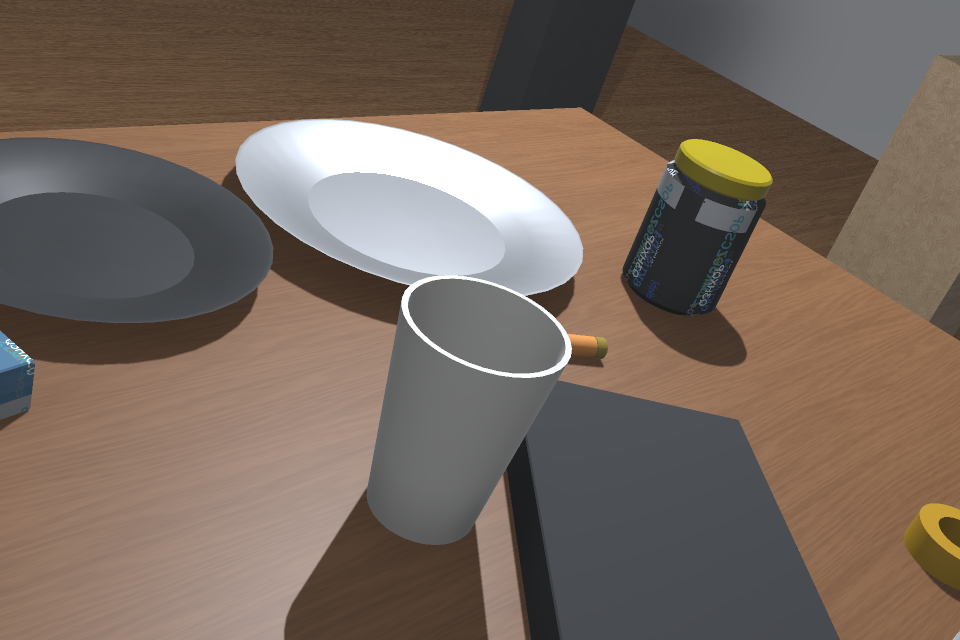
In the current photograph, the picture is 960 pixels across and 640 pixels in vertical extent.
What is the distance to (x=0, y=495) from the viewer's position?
1.462ft

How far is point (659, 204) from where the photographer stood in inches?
30.55

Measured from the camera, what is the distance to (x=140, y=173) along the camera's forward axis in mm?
697

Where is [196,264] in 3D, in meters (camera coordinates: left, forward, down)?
(0.175, 0.640, -0.034)

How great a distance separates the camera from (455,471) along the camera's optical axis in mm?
470

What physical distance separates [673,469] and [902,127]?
2.568 meters

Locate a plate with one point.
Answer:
(407, 205)

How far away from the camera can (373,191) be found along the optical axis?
80.8cm

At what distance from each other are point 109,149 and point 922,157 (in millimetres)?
2575

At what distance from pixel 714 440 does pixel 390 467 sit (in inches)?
8.37

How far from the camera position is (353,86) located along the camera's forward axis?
3485 mm

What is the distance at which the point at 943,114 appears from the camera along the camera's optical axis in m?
2.750

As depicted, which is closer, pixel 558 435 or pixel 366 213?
pixel 558 435

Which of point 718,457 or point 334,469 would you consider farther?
point 718,457

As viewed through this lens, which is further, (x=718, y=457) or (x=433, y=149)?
(x=433, y=149)

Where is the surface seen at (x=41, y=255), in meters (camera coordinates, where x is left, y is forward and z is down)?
(0.253, 0.598, -0.037)

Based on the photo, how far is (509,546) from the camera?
51.7 centimetres

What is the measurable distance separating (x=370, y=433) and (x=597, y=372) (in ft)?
0.622
